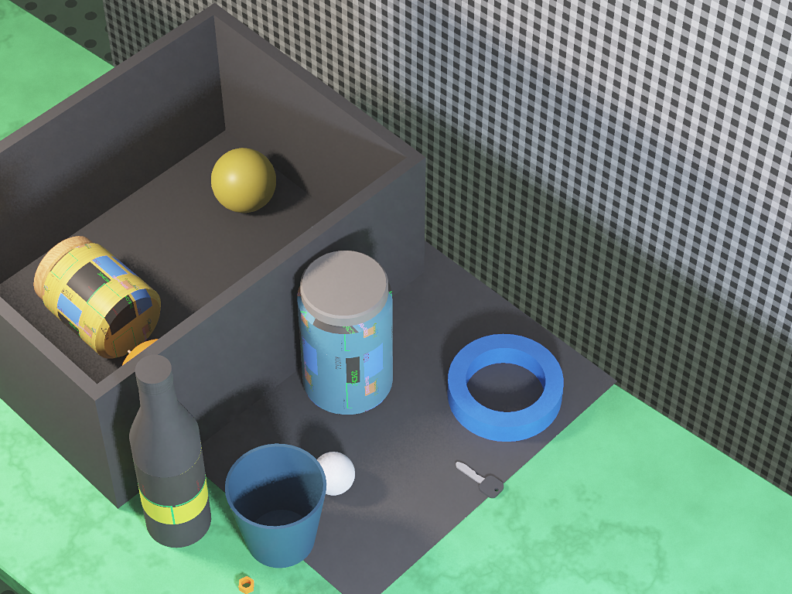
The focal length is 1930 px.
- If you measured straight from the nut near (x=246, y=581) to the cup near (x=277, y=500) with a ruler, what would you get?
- about 0.08 metres
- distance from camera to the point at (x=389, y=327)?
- about 1.78 metres
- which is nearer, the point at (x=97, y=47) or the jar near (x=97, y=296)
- the jar near (x=97, y=296)
